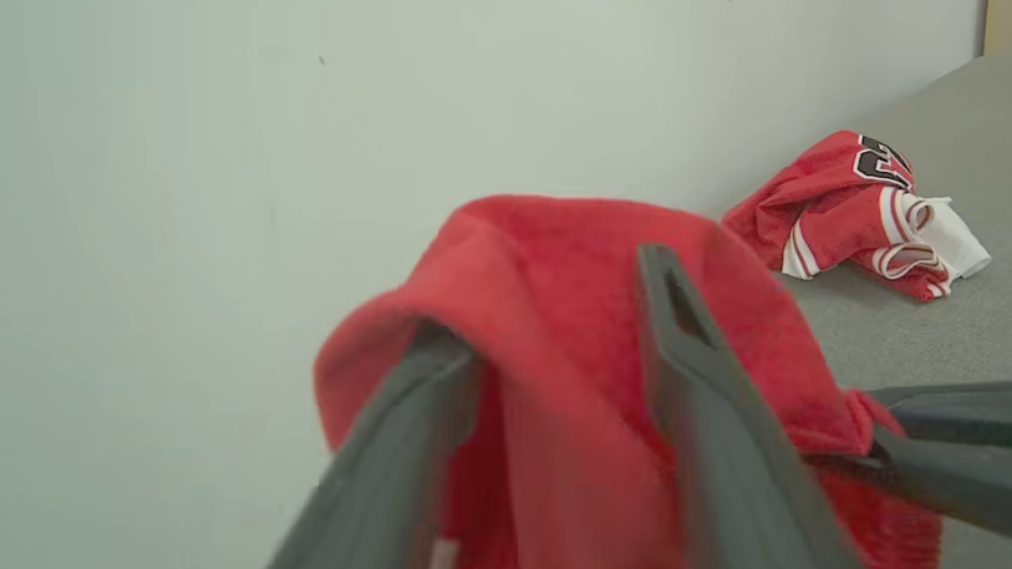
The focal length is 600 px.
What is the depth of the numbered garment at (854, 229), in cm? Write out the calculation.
True size ≈ 15.7 cm
Edges: (788, 166), (928, 299)
Size in the image = √((928 − 788)² + (299 − 166)²) = 193 px
Distance = focal length × true size ÷ size in the image = 600 × 15.7 ÷ 193 = 48.8 cm
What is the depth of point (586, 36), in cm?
68.8
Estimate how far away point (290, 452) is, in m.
0.575
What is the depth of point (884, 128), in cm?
81.6
